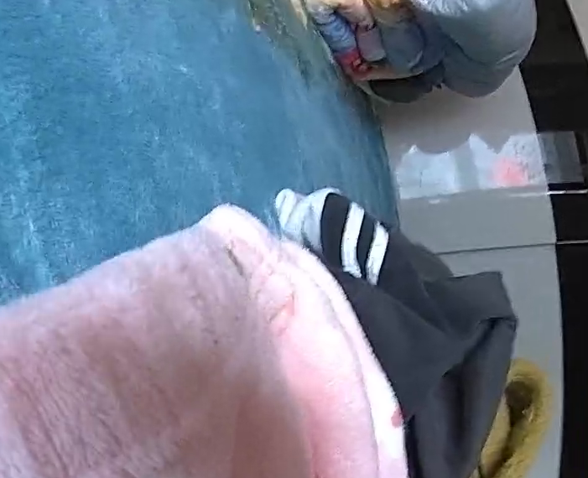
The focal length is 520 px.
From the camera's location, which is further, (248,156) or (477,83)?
(477,83)

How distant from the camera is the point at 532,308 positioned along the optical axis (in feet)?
5.55

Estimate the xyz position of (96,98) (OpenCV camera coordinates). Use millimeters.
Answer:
(-68, -55, 177)

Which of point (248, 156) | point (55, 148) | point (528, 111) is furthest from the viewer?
point (528, 111)

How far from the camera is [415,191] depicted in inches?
68.66

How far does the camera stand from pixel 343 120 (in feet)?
2.81

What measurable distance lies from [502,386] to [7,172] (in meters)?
0.31

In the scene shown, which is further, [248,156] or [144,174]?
[248,156]

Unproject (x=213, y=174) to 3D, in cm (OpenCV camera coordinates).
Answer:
(-4.1, -3.5, 27.5)

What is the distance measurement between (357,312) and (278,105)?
241mm

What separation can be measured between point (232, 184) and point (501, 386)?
0.21 metres

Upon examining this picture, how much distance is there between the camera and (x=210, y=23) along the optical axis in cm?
33.5

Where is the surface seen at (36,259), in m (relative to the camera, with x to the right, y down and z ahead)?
(-0.069, 0.003, 0.129)

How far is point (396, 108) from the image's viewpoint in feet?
5.63

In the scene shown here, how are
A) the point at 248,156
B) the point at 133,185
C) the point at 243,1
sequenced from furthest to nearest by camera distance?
the point at 243,1, the point at 248,156, the point at 133,185

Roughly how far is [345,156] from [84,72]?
2.053 feet

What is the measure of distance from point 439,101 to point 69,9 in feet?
5.46

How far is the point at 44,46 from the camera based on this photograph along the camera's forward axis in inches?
6.01

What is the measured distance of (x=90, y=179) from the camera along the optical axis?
0.532ft

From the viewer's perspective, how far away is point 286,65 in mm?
540

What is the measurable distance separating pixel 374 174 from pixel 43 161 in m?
1.04

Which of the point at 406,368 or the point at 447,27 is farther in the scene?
the point at 447,27

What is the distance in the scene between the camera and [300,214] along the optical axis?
366 mm
